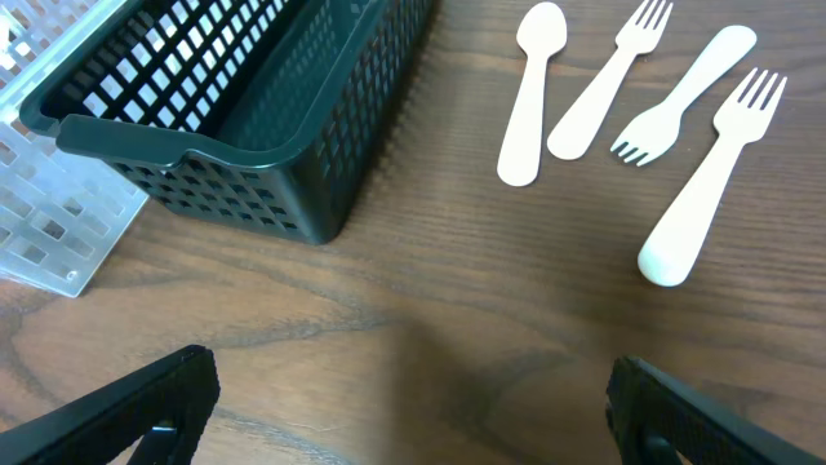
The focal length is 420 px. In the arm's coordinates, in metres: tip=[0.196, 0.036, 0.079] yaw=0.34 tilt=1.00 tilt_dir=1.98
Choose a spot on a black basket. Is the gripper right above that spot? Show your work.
Black basket: at (194, 142)
Going straight down, the gripper lands at: (432, 434)
Offset right in the image: about -0.074 m
Offset up in the image: about 0.079 m
Image right, in the arm's axes = (cos(yaw), sin(yaw)) = (cos(0.34), sin(0.34)) = (0.943, 0.333)
Image up, in the arm's axes = (-sin(yaw), cos(yaw)) = (-0.333, 0.943)
Move = offset right * image right + offset up * image up = -0.074 * (0.943, 0.333) + 0.079 * (-0.333, 0.943) = (-0.096, 0.050) m
Goal = tip + move = (0.196, 0.036) + (-0.096, 0.050) = (0.100, 0.086) m
Distance to move = sqrt((-0.096)^2 + 0.050^2) = 0.108 m
Lined up (within 0.02 m)? 0.108 >= 0.02, so no
